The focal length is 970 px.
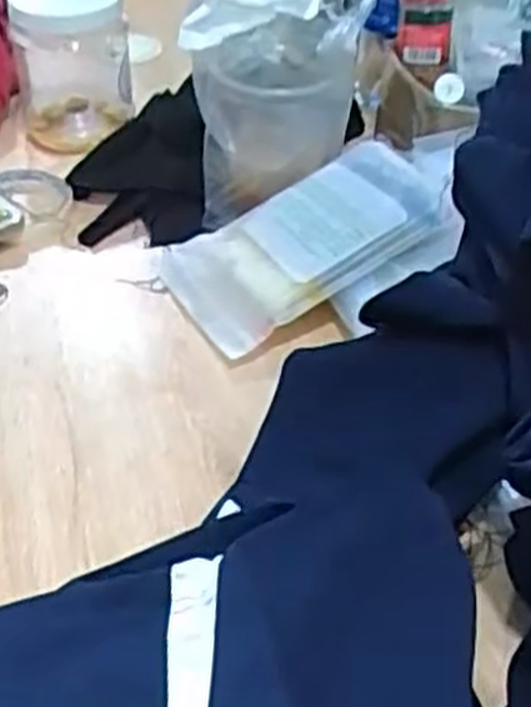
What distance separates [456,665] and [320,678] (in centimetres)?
5.5

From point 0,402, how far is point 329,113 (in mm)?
287

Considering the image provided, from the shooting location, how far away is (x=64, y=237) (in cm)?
71.9

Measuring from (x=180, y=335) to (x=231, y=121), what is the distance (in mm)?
161

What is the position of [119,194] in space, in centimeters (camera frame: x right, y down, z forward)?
(-11.5, -12.6, 75.8)

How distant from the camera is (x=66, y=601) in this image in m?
0.425

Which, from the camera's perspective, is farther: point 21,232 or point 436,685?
point 21,232

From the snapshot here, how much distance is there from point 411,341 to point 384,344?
16 millimetres

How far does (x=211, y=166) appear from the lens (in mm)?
692

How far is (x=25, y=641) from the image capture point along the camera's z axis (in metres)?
0.404

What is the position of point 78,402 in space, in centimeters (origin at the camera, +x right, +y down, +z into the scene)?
(-10.6, 2.8, 54.0)

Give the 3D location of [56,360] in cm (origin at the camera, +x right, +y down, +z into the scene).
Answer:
(-12.3, 0.4, 56.6)

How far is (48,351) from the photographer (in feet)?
1.882

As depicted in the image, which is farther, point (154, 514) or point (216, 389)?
point (216, 389)

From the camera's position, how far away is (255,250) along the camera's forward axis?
0.597 m

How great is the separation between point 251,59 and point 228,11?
3.4 centimetres

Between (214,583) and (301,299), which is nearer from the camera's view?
(214,583)

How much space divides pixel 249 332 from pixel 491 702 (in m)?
0.250

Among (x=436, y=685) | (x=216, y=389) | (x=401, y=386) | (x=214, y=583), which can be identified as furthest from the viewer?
(x=216, y=389)

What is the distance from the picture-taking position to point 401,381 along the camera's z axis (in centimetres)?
48.4

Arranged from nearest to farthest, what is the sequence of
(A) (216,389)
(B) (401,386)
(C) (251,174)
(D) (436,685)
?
(D) (436,685), (B) (401,386), (A) (216,389), (C) (251,174)

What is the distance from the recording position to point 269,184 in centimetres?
68.2

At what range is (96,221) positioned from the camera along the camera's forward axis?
732 mm
